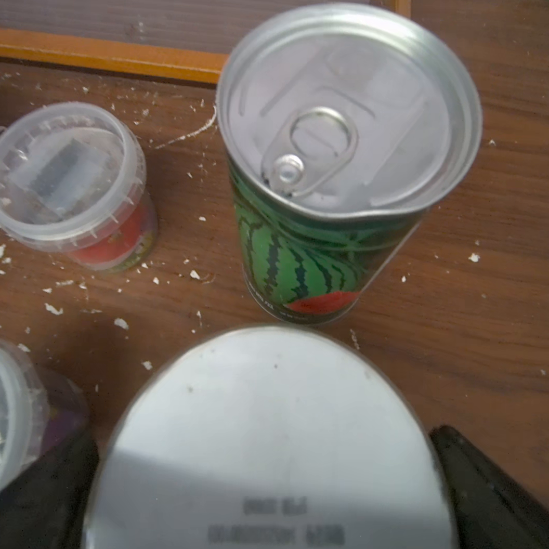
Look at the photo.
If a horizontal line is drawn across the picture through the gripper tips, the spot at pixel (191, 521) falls below it.
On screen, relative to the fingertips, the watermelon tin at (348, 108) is higher.
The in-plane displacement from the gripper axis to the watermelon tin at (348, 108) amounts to 0.025 m right and 0.077 m up.
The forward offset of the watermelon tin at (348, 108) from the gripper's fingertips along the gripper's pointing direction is 0.046 m.
